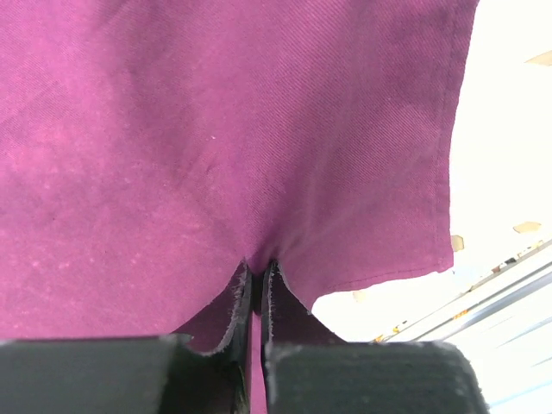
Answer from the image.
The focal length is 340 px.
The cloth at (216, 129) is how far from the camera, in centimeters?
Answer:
14.3 centimeters
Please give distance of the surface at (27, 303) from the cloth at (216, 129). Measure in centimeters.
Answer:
16.5 centimeters
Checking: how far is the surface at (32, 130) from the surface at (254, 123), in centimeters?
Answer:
10.8 centimeters
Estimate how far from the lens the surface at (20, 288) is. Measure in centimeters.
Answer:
19.5 centimeters
